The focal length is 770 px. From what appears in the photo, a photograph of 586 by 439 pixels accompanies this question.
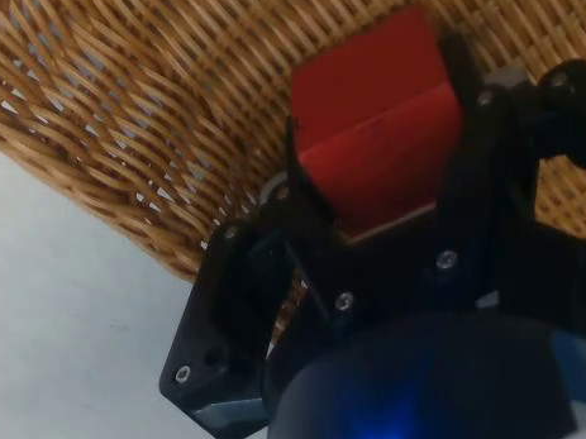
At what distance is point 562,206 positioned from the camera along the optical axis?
0.316 metres

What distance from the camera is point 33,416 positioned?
1.415 feet

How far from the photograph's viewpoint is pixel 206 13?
25.2 centimetres

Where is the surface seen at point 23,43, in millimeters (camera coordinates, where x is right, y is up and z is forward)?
(-81, 53, 233)

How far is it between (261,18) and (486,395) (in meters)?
0.176

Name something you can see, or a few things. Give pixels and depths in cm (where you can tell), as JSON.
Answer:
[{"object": "basket", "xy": [28, 109], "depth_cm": 23.2}, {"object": "red cube", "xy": [374, 129]}]

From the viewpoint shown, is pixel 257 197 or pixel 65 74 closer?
pixel 65 74

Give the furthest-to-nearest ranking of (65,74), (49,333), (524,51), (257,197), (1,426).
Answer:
1. (1,426)
2. (49,333)
3. (257,197)
4. (524,51)
5. (65,74)

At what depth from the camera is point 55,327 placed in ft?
1.245

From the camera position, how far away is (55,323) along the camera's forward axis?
377 millimetres

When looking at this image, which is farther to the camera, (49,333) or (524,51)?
(49,333)

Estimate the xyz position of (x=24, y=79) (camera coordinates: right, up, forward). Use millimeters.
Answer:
(-81, 42, 232)

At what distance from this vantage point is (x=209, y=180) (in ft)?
0.893

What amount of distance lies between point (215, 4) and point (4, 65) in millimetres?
69

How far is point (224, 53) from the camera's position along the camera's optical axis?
0.857 feet

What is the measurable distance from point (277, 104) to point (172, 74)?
0.126 ft

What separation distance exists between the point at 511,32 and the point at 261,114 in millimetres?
91

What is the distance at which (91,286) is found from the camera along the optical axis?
0.361 metres
